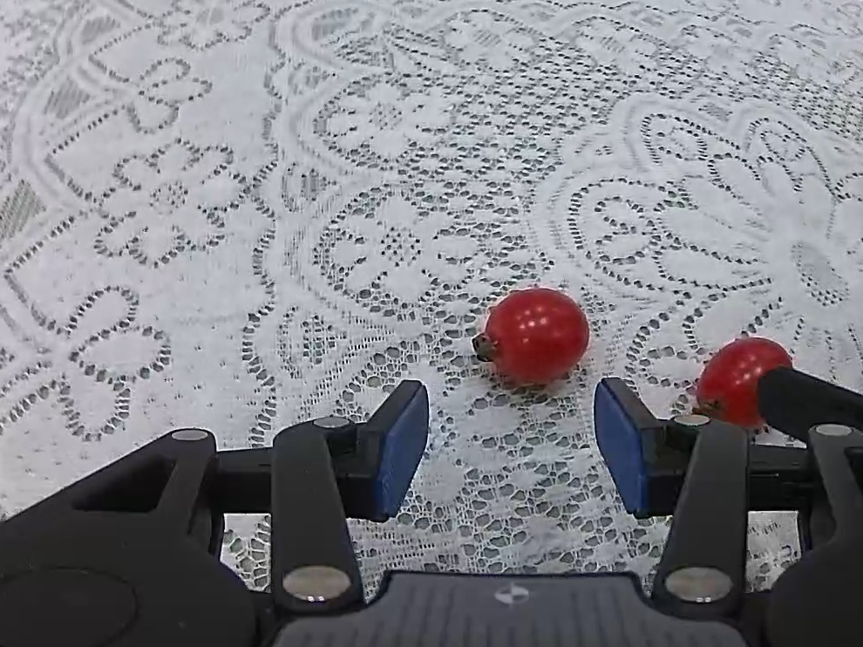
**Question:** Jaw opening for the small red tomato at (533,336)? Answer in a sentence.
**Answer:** Edge to edge, the small red tomato at (533,336) spans 31 mm.

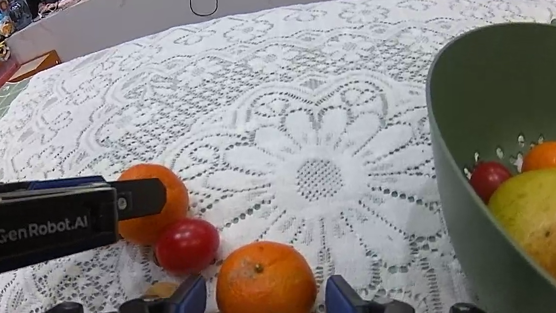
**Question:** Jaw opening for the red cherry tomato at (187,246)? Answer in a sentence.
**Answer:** Edge to edge, the red cherry tomato at (187,246) spans 30 mm.

